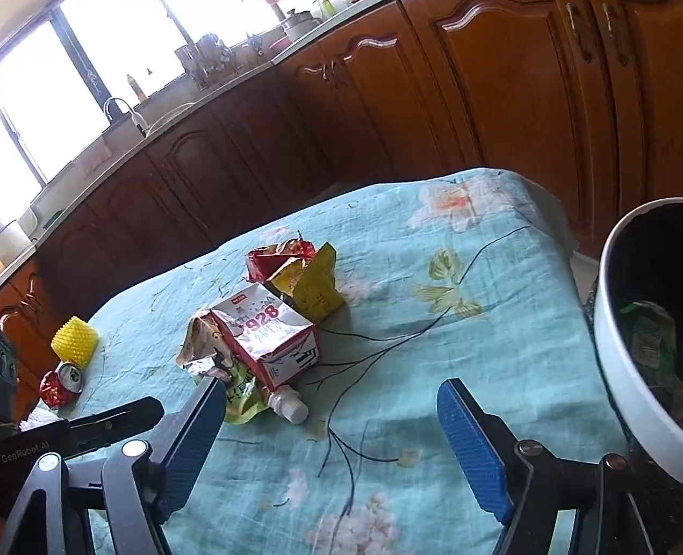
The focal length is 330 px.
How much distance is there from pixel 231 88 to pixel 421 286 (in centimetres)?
141.9

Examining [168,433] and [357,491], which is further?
[357,491]

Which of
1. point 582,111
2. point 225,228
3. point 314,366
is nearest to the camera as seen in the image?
point 314,366

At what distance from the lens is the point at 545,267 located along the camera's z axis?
0.632 feet

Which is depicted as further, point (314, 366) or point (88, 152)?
point (88, 152)

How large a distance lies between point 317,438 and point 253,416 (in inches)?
2.04

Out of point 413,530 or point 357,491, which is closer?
point 413,530

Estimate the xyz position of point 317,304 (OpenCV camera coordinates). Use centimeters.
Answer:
(-1.8, 2.1, 24.8)

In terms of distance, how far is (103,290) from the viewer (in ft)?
4.194

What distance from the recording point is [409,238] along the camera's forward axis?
0.939ft

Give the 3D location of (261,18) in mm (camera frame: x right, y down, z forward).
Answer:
(-471, -1617, 1533)

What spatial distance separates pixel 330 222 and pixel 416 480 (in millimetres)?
294

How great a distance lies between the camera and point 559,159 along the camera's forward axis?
22.65 inches

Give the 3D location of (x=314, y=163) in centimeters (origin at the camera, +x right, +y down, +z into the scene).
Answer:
(-12.6, -55.1, 152.3)

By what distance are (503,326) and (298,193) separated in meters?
1.469

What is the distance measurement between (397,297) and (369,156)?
110.7 cm

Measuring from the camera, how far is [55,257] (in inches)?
44.05

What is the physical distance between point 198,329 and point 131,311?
1.072 feet

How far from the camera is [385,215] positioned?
13.12 inches

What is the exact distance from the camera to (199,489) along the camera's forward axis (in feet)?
0.591

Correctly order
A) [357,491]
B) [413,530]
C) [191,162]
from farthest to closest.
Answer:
[191,162] > [357,491] > [413,530]

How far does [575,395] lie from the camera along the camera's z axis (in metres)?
0.123

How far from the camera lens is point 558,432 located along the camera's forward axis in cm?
11.6
